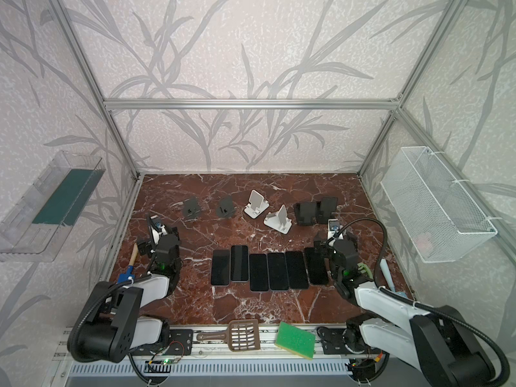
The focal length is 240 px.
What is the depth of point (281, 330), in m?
0.766
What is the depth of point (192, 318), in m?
0.809
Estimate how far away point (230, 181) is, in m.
1.218
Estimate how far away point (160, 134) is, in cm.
111.3
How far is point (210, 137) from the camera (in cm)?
112.7
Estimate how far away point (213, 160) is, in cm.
123.5
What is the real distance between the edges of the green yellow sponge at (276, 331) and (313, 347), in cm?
12.1
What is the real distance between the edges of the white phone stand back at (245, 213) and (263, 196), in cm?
12.6
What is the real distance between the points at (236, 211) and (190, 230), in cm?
22.5
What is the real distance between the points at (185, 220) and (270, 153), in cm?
53.4
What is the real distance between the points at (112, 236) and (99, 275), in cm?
17.9
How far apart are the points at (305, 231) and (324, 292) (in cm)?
25.1
